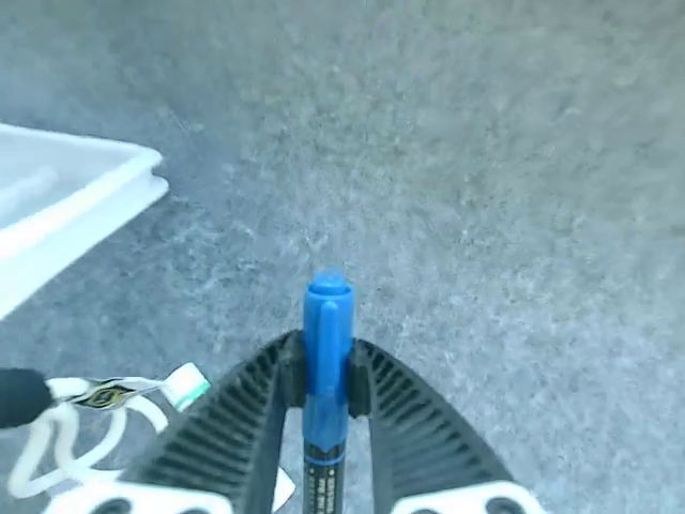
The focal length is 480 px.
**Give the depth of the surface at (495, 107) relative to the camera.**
27.1 centimetres

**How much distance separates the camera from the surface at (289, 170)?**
26.5 centimetres

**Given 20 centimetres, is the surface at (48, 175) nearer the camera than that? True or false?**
false

